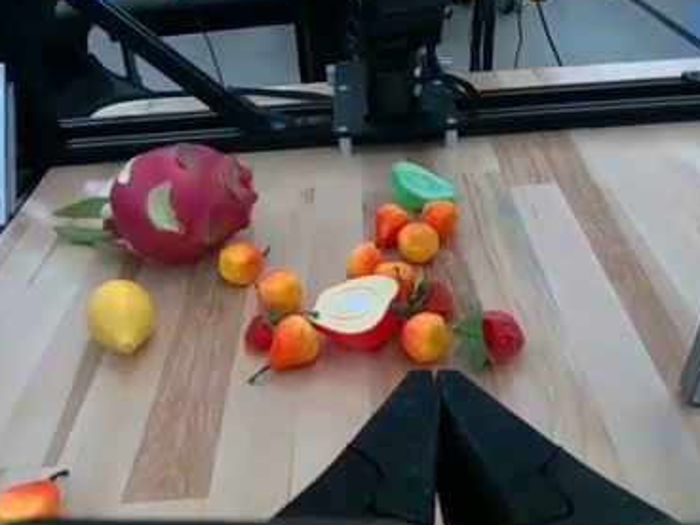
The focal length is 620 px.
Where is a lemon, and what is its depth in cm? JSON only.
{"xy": [120, 312], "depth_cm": 39.6}
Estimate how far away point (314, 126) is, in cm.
63.3
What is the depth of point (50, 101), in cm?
61.5
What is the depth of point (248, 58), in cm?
102.6
